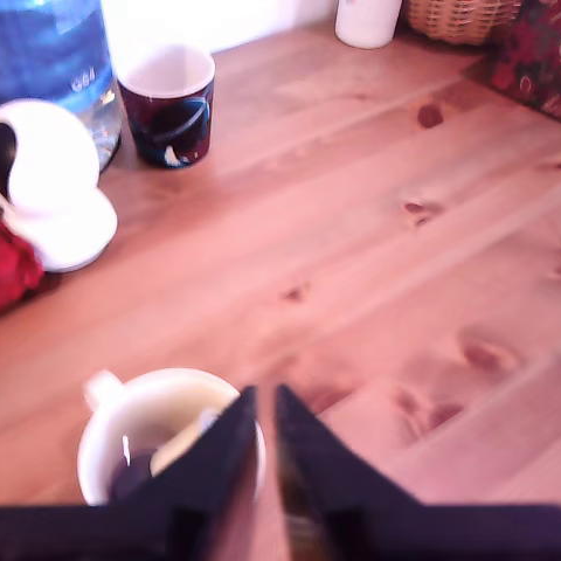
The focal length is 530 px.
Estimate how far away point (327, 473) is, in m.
0.08
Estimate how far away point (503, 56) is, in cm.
55.5
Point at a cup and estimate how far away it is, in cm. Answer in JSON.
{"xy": [165, 81], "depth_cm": 47.6}
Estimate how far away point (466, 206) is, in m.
0.47
